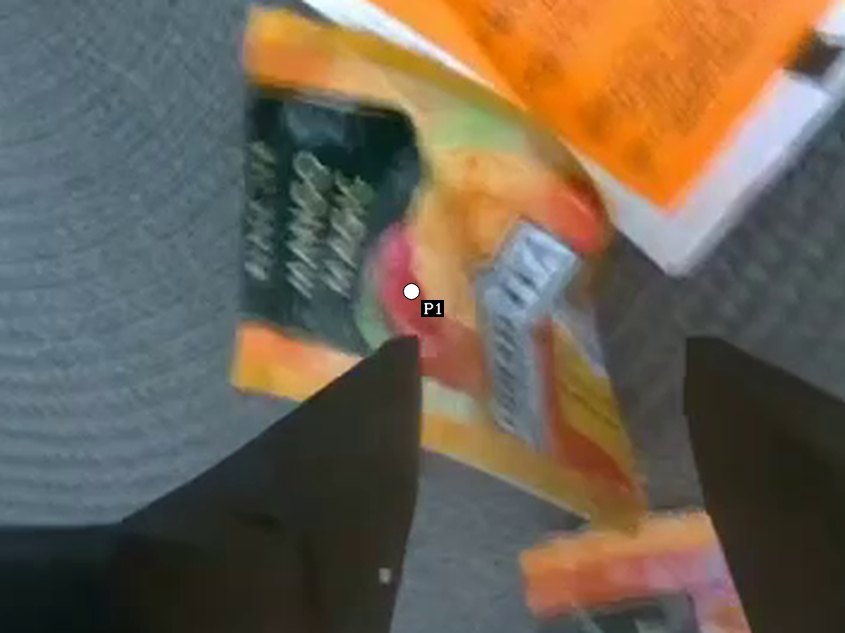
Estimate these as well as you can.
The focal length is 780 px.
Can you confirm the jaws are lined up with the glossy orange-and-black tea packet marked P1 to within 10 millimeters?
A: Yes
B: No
B
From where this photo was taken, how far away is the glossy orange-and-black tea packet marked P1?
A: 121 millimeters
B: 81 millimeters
A
